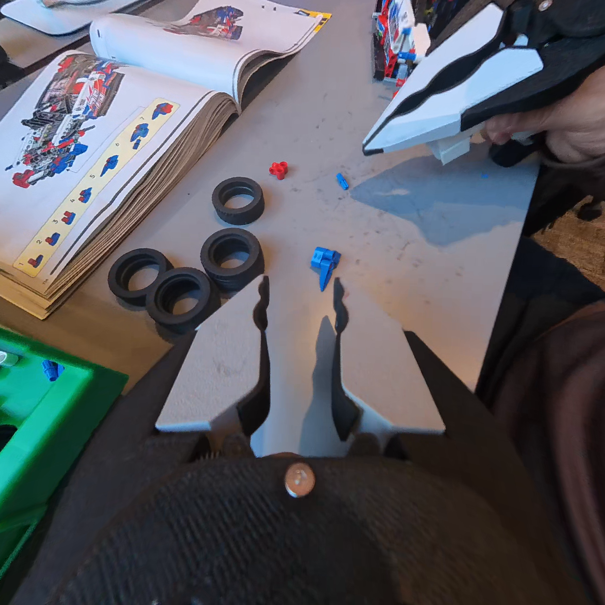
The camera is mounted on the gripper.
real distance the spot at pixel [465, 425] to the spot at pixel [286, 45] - 0.46 meters
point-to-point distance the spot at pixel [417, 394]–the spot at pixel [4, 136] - 0.40 meters
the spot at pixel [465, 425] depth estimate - 0.06 meters
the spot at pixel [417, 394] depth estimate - 0.07 meters
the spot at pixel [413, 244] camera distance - 0.21 meters
